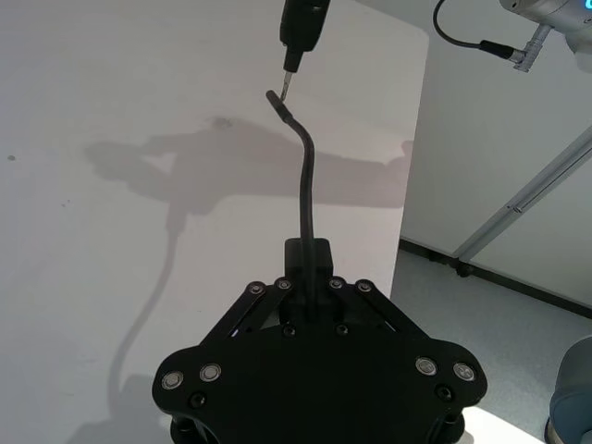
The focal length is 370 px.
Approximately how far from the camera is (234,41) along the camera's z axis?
21.66 inches

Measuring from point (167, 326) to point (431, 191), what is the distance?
0.977 metres

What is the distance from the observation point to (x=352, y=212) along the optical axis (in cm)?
41.3

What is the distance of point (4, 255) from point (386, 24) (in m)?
0.655

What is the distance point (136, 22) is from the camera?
1.747 ft

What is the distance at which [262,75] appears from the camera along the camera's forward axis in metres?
0.514

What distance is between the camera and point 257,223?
1.257 ft

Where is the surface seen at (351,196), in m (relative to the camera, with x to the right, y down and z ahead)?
(0.063, -0.023, 0.426)

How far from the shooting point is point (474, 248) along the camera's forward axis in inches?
48.75

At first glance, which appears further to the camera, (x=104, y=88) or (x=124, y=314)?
(x=104, y=88)

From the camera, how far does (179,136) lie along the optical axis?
0.428 m

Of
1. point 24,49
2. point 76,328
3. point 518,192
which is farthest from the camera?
point 518,192

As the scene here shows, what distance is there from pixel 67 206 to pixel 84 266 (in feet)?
0.214

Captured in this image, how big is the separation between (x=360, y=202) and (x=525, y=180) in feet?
2.610

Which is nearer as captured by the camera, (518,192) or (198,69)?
(198,69)

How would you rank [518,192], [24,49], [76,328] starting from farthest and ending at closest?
[518,192]
[24,49]
[76,328]

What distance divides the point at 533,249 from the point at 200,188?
1.184 meters

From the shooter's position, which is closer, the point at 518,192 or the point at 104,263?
the point at 104,263

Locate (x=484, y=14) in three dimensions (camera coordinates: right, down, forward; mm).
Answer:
(381, -413, 737)

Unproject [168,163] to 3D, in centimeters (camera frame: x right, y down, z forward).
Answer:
(-14.2, -5.9, 40.3)

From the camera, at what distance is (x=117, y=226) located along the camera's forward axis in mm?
346

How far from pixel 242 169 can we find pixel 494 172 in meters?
0.842

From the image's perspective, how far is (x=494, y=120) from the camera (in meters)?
0.889
